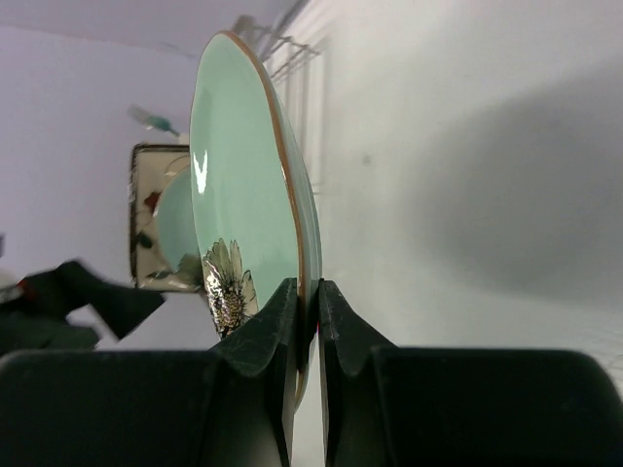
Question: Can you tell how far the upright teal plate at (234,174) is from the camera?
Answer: About 21 centimetres.

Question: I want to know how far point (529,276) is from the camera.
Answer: Close to 24 centimetres.

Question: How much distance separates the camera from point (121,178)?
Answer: Depth: 77 centimetres.

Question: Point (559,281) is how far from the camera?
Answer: Depth: 22 centimetres.

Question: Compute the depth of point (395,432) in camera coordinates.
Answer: 3 centimetres, roughly.

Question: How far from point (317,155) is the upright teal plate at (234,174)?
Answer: approx 31 centimetres

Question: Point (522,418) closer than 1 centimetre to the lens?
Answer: no

